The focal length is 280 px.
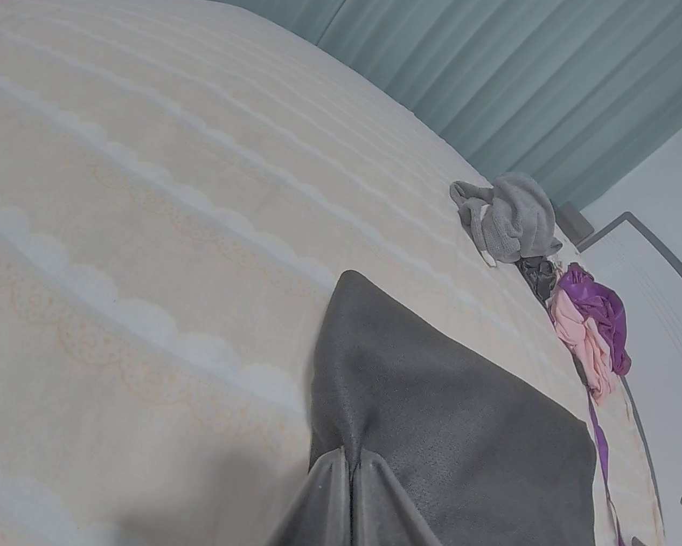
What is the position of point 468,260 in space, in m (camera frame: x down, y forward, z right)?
(-0.019, 0.323, 0.154)

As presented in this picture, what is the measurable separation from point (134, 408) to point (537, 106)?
1737mm

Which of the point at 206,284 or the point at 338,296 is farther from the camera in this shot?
the point at 338,296

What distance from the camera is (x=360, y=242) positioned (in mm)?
208

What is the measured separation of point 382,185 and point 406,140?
0.332m

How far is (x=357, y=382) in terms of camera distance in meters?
0.113

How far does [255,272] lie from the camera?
0.453 ft

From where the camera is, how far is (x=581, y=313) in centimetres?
41.1

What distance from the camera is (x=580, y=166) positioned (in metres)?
1.234

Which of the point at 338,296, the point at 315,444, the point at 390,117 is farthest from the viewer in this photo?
the point at 390,117

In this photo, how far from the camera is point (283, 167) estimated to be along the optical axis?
0.710ft

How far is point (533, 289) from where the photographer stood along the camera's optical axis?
17.99 inches

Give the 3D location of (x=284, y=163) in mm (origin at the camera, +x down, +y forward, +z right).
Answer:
(-89, 221, -46)

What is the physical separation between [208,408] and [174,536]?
0.045 m

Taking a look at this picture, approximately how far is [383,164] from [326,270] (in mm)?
246

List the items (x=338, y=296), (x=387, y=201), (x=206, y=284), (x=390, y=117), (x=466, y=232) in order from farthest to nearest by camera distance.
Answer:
(x=390, y=117) > (x=466, y=232) > (x=387, y=201) > (x=338, y=296) > (x=206, y=284)

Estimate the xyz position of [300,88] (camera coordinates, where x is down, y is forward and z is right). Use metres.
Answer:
(-0.283, 0.393, -0.063)

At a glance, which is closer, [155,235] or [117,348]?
[117,348]

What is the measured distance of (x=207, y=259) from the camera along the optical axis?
12.8cm

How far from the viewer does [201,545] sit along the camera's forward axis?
56 mm

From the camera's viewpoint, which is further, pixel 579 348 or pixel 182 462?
pixel 579 348

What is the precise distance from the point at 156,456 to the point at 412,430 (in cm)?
10.4

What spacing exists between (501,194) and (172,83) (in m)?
0.467
